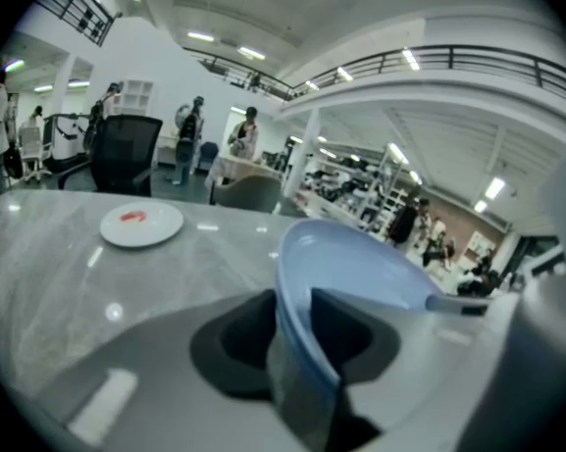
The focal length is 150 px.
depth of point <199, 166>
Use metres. 3.100 m.
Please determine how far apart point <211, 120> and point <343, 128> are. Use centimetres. 351.3 cm.
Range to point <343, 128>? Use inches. 138.1 in.
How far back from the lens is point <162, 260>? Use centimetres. 17.5 cm.
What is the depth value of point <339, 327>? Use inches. 3.1 in.
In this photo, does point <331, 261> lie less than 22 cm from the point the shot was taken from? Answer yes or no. Yes.
